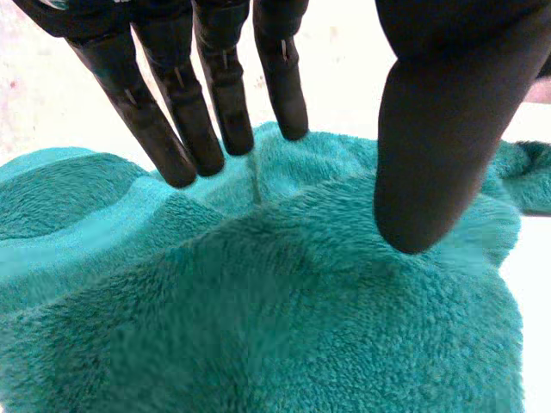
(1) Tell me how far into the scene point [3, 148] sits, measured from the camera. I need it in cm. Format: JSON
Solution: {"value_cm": 52.7}
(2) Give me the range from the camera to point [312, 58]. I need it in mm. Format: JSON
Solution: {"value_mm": 739}
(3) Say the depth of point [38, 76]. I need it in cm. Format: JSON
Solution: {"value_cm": 51.6}
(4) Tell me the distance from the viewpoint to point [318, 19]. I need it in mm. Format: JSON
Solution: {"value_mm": 713}
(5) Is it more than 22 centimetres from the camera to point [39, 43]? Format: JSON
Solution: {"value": true}
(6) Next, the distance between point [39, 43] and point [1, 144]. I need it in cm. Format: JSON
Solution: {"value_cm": 16.6}
